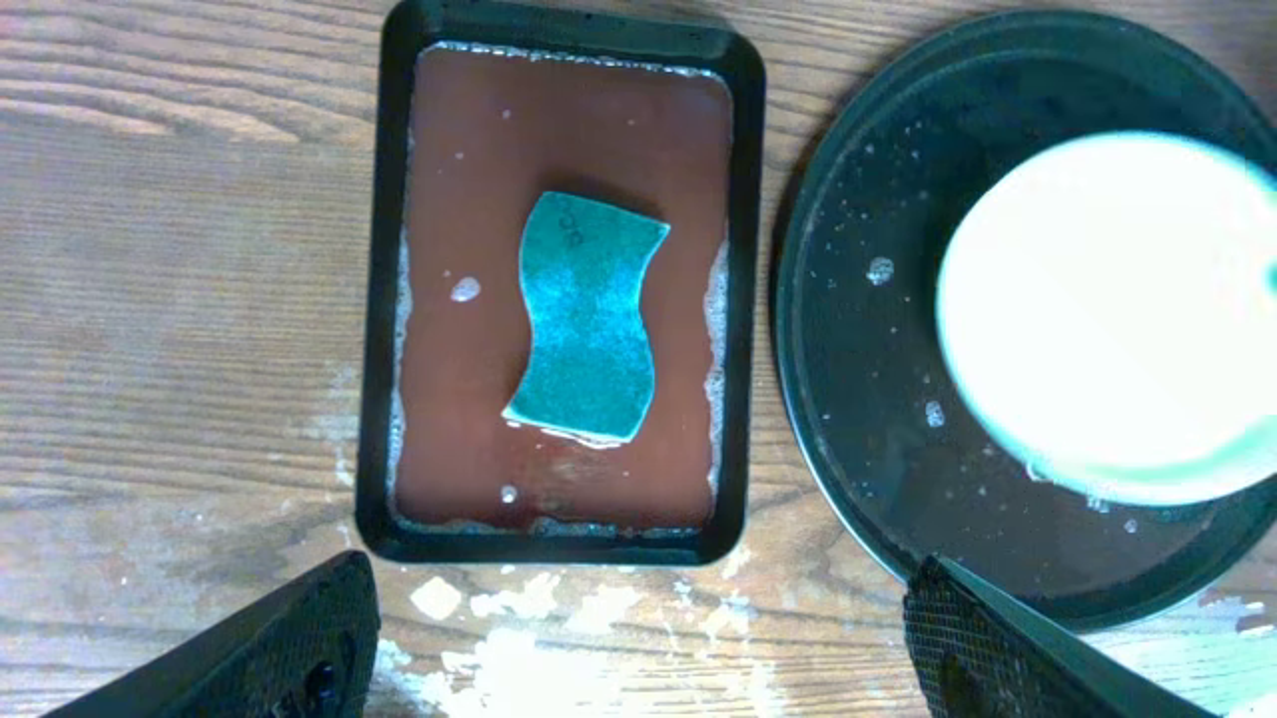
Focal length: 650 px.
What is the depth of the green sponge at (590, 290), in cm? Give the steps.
True size ~ 11.9 cm
Edge pixels: (574, 438), (600, 202)
Size in the image = sqrt((600 - 574)**2 + (438 - 202)**2) = 237 px
Distance = focal length * true size / size in the image = 650 * 11.9 / 237 = 32.6 cm
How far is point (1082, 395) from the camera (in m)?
0.37
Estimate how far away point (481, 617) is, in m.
0.34
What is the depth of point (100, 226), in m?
0.32
